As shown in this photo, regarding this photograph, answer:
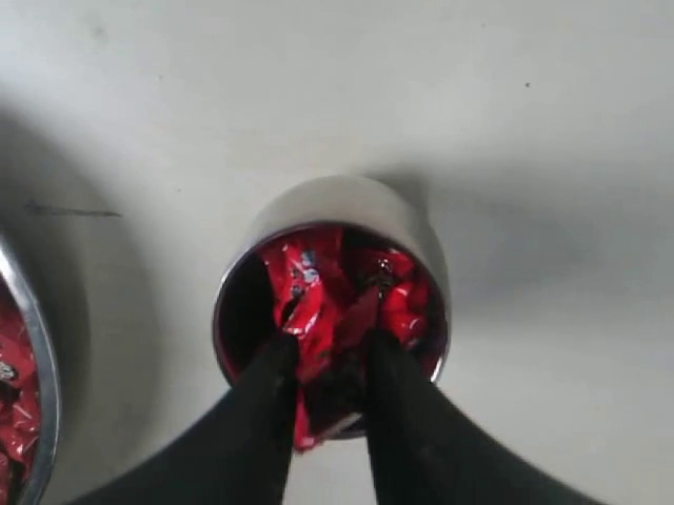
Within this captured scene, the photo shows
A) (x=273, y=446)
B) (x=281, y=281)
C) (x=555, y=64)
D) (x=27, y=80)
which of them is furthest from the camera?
(x=27, y=80)

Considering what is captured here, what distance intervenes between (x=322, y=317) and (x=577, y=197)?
0.401 feet

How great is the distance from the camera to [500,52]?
193 mm

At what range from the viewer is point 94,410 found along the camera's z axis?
25.1 centimetres

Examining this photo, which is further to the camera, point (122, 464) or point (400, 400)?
point (122, 464)

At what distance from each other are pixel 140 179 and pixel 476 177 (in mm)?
138

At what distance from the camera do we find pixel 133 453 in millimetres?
255

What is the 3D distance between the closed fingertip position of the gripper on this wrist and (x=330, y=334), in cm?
1.8

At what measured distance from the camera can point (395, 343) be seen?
0.358ft

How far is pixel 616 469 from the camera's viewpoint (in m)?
0.233

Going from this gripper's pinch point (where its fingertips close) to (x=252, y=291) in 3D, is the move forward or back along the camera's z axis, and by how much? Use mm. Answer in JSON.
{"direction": "forward", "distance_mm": 32}

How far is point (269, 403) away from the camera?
0.277 feet

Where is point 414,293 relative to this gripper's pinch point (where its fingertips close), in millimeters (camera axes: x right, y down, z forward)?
(24, -14, 32)

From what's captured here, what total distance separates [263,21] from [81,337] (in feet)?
0.533

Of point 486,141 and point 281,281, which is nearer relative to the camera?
point 281,281

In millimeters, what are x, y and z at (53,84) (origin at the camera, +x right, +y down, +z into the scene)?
(-114, -59, 213)

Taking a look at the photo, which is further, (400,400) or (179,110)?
(179,110)

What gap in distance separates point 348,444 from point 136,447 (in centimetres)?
10.3

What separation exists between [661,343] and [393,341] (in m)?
0.163

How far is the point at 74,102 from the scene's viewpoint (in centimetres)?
21.4

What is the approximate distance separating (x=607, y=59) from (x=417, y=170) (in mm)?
78

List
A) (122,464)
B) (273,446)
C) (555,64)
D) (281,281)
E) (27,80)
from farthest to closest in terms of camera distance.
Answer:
(122,464) > (27,80) > (555,64) > (281,281) > (273,446)

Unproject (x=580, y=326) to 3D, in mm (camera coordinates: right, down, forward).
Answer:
(102, 40, 217)

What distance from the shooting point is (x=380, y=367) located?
9.8cm

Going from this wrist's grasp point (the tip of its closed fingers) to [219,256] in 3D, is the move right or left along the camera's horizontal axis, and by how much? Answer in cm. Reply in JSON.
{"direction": "left", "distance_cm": 4.9}

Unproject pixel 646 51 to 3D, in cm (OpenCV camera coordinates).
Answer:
(11.2, -6.5, 18.9)

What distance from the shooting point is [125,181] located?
220 mm
